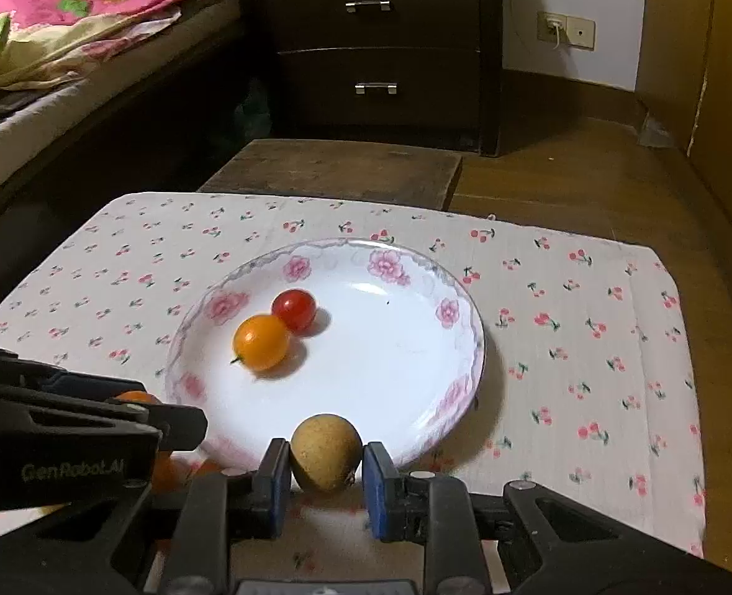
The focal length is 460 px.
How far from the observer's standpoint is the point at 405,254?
31.1 cm

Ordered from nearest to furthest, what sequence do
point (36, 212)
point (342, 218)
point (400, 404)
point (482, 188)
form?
point (400, 404), point (342, 218), point (36, 212), point (482, 188)

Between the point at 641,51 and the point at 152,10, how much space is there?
1.262 m

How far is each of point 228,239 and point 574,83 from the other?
124.6 centimetres

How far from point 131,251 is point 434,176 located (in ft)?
1.045

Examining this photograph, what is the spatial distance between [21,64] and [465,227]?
606 mm

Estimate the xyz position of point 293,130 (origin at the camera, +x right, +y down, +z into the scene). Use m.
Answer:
(-0.170, -0.415, 1.085)

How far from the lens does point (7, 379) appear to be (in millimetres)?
139

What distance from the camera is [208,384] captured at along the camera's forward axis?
26.5cm

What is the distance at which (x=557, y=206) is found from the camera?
2.956 feet

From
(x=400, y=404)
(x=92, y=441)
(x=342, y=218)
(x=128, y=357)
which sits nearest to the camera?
(x=92, y=441)

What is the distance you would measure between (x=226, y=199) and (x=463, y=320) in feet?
0.945

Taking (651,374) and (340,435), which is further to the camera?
(651,374)

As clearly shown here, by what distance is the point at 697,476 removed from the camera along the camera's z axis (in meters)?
0.204

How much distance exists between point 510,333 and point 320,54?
2.898ft

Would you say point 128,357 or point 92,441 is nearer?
point 92,441

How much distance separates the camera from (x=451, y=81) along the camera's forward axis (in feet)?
3.067

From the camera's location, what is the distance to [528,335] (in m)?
0.293

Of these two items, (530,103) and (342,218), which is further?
(530,103)

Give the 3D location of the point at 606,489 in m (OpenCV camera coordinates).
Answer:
(0.132, 0.098, 0.210)

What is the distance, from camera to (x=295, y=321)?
0.954ft

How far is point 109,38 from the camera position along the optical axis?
538mm

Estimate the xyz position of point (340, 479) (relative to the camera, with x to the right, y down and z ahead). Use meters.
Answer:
(-0.007, 0.054, 0.131)
